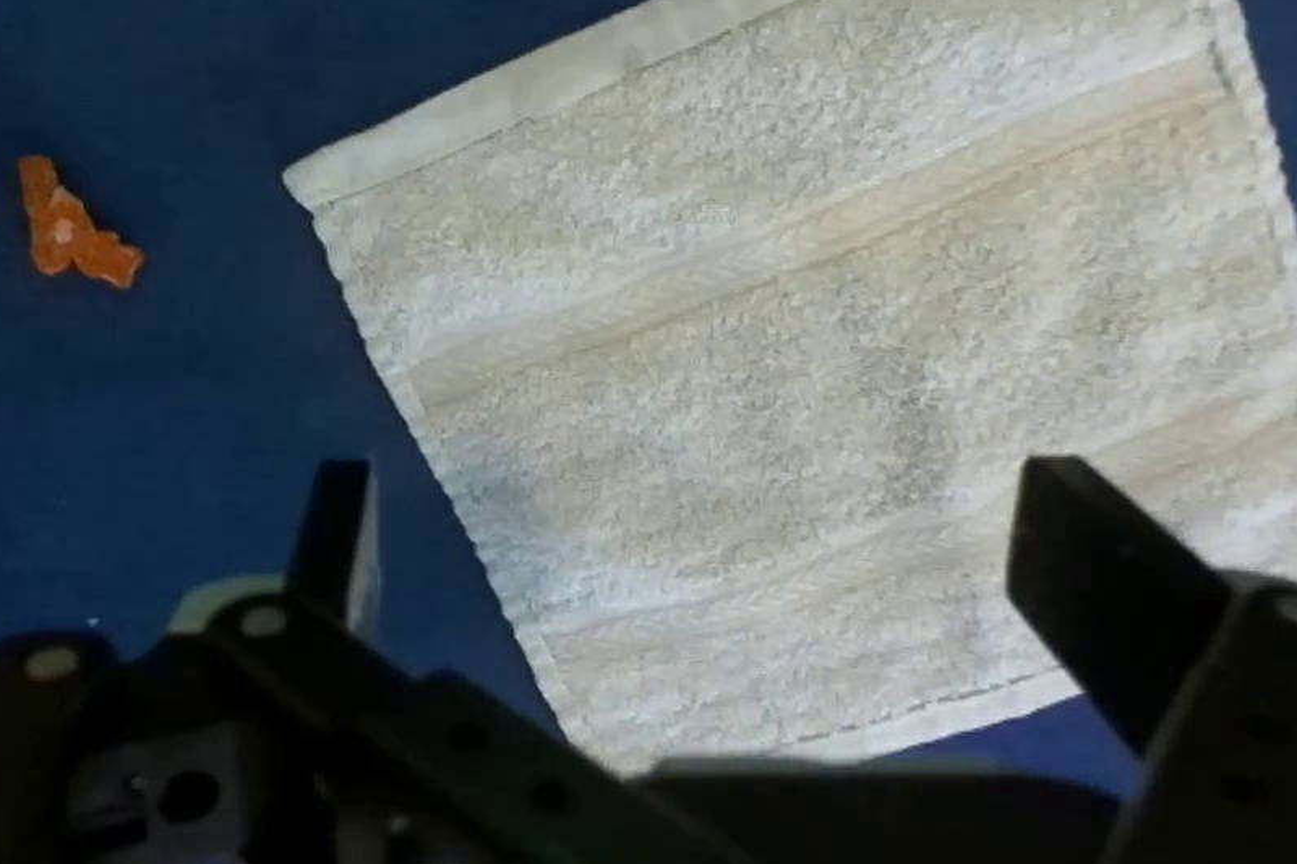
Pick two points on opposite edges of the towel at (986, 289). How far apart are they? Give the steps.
True size ~ 23.4 cm
Edges: (444, 488), (1284, 180)
Size in the image = sqrt((1284 - 444)**2 + (488 - 180)**2) = 895 px
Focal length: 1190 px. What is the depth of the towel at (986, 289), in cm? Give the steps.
Depth = focal length * true size / size in the image = 1190 * 23.4 / 895 = 31.1 cm
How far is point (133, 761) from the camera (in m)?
0.110
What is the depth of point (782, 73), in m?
0.300
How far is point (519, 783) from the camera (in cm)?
8.6
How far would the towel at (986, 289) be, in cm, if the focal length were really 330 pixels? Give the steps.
Depth = focal length * true size / size in the image = 330 * 23.4 / 895 = 8.6 cm
